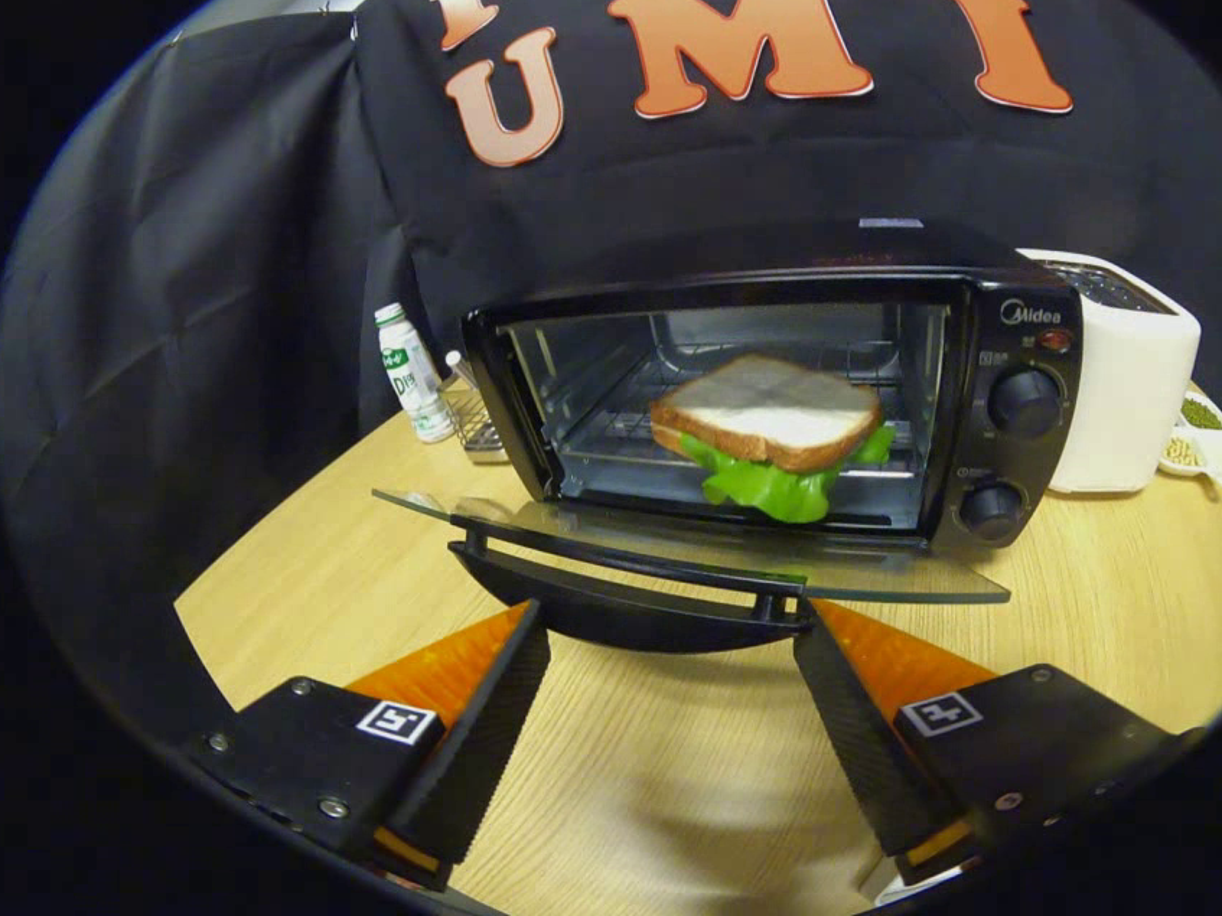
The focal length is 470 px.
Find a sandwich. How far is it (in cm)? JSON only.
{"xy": [769, 420], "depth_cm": 24.0}
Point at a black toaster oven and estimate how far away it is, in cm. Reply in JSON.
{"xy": [890, 300], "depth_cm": 17.3}
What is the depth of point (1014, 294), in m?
0.143
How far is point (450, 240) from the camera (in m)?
0.851
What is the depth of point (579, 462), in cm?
33.7
